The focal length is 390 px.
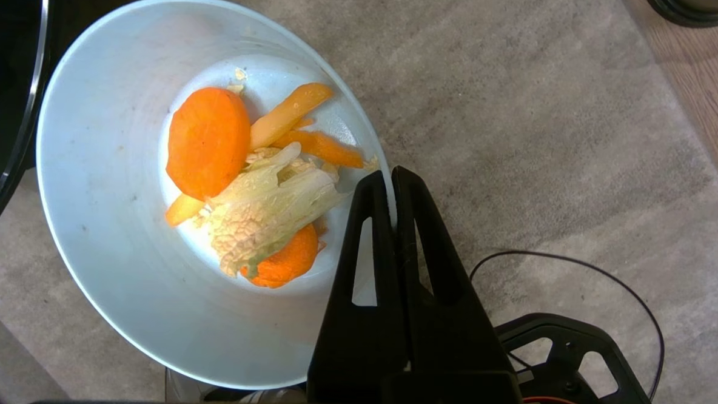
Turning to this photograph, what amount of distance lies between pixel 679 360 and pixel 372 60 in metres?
0.871

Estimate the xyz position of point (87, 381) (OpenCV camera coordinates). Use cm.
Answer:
(-67.6, 44.7, 96.1)

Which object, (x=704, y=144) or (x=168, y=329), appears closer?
(x=168, y=329)

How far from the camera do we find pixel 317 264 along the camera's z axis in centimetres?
15.6

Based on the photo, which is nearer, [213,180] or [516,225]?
[213,180]

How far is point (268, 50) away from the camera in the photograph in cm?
13.2

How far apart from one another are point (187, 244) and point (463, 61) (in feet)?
2.144

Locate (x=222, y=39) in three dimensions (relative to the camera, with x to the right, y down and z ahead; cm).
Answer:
(-4.4, -5.3, 12.6)

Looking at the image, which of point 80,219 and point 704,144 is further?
point 704,144

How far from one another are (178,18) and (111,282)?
0.302ft

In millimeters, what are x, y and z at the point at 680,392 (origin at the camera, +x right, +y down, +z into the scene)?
(677, 401, 816)

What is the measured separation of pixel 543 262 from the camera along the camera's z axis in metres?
0.776

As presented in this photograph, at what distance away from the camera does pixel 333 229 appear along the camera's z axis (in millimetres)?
151

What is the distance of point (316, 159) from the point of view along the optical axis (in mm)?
137

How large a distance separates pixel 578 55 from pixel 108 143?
0.758 meters

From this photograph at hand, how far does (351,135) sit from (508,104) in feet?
2.129

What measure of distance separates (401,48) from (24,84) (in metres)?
0.549

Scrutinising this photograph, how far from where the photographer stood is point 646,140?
0.700 metres

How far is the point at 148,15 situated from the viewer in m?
0.106

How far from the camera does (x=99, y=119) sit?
0.130 metres

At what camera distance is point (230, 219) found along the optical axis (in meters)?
0.138
